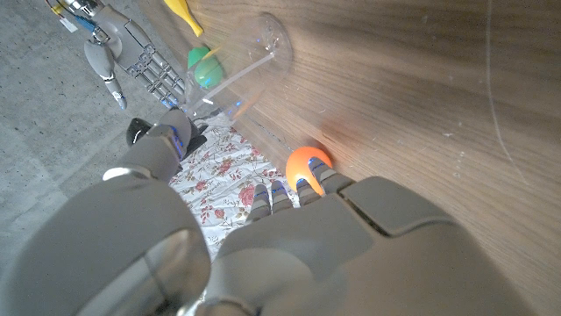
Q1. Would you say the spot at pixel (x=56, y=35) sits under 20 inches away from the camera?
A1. nope

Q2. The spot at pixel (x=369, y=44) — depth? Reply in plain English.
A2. Seen from the camera, the spot at pixel (x=369, y=44) lies at a depth of 5 inches.

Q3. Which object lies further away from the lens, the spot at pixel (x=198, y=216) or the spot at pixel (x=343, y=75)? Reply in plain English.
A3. Seen from the camera, of the spot at pixel (x=198, y=216) and the spot at pixel (x=343, y=75) the further one is the spot at pixel (x=198, y=216).

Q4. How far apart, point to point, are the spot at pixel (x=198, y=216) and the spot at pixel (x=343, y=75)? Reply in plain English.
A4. The spot at pixel (x=343, y=75) lies at a distance from the spot at pixel (x=198, y=216) of about 29 inches.

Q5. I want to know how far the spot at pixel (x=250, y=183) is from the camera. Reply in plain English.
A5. In camera coordinates, the spot at pixel (x=250, y=183) has a depth of 30 inches.

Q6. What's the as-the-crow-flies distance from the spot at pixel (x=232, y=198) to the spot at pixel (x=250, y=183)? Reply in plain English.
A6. The 3D distance between the spot at pixel (x=232, y=198) and the spot at pixel (x=250, y=183) comes to 3 inches.

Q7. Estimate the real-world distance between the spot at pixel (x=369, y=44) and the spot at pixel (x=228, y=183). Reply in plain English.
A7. The spot at pixel (x=228, y=183) lies at a distance from the spot at pixel (x=369, y=44) of about 29 inches.

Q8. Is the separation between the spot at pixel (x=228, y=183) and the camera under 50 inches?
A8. yep

